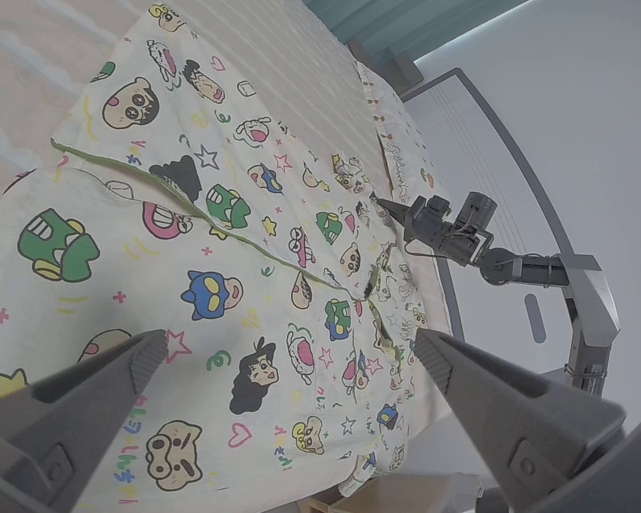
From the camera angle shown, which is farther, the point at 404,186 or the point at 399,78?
the point at 399,78

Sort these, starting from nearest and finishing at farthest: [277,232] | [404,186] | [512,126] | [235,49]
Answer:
[277,232] < [235,49] < [404,186] < [512,126]

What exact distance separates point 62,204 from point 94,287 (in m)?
0.055

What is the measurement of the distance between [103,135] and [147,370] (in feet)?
0.562

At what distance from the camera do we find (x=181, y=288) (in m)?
0.181

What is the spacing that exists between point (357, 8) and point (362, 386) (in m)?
1.696

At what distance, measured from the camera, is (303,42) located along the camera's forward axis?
23.23 inches

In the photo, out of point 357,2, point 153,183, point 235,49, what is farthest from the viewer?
point 357,2

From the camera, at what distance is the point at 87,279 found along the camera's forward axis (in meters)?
0.125

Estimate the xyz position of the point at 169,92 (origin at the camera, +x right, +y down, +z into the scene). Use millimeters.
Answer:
(-139, -148, 193)

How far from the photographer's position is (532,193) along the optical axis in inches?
33.27

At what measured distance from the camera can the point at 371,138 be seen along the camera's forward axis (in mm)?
751

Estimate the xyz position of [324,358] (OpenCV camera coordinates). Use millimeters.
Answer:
(5, 115, 302)

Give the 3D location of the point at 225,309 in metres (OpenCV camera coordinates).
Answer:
(-0.075, 0.044, 0.211)

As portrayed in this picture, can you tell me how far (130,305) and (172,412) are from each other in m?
0.077

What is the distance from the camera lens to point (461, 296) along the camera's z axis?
2.985 ft

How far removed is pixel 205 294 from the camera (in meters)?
0.198

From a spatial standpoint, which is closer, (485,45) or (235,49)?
(235,49)

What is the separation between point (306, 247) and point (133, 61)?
27.2cm

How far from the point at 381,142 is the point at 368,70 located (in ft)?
1.402

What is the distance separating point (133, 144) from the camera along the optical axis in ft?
0.538

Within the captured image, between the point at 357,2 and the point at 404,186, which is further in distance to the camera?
the point at 357,2

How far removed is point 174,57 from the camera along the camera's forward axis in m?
0.202
